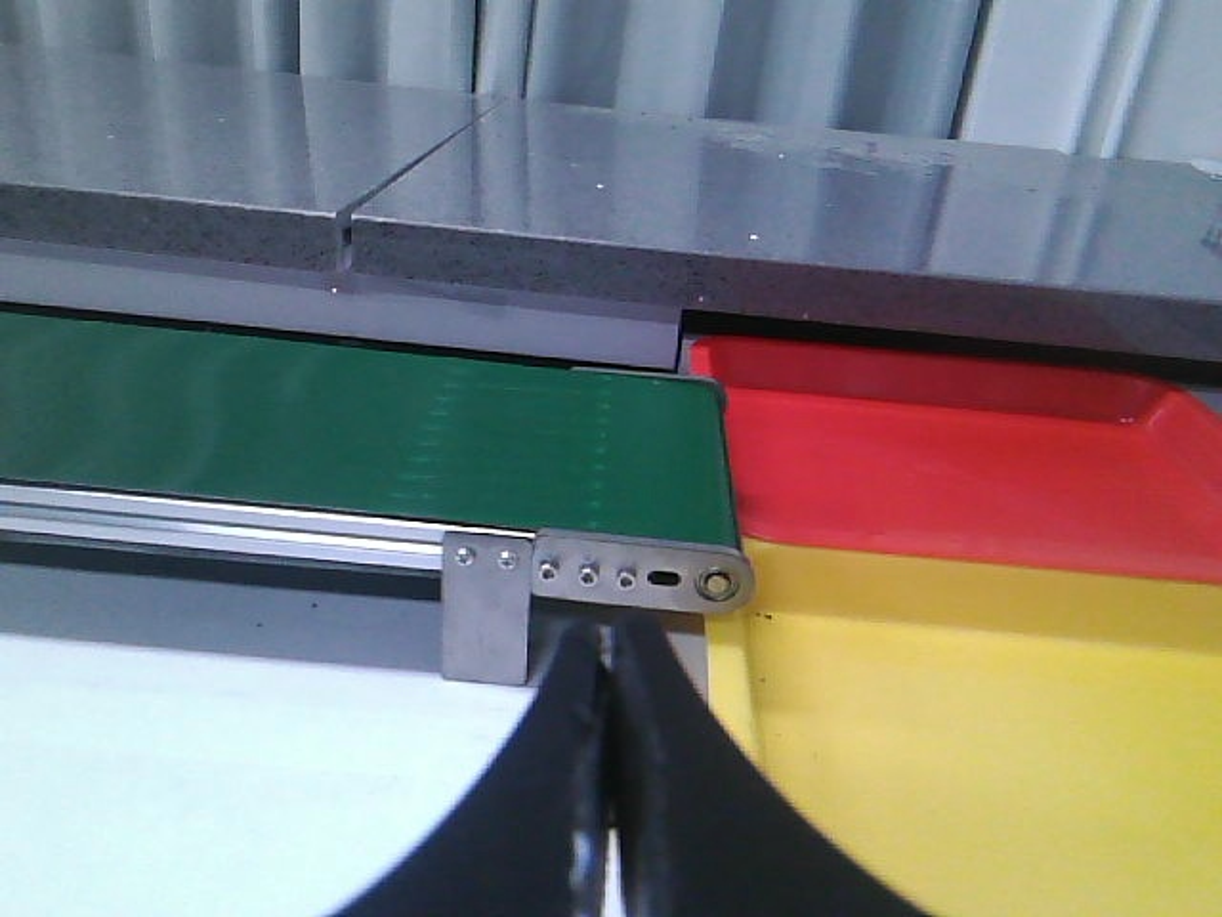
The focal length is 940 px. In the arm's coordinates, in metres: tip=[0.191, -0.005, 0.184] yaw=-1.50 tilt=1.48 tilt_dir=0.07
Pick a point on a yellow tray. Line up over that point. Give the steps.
Yellow tray: at (999, 734)
Where the gripper would land: below the image
Gap right in the image ≈ 0.151 m
Gap up in the image ≈ 0.186 m
Image right, in the arm's axes = (cos(yaw), sin(yaw)) = (cos(-1.50), sin(-1.50)) = (0.071, -0.997)
Image up, in the arm's axes = (-sin(yaw), cos(yaw)) = (0.997, 0.071)
Move = gap right × image right + gap up × image up = 0.151 × (0.071, -0.997) + 0.186 × (0.997, 0.071) = (0.196, -0.137) m
Goal = tip + move = (0.191, -0.005) + (0.196, -0.137) = (0.387, -0.142) m
Length of the move = √(0.196² + (-0.137)²) = 0.239 m
Already lined up (within 0.02 m)? 0.239 ≥ 0.02, so no
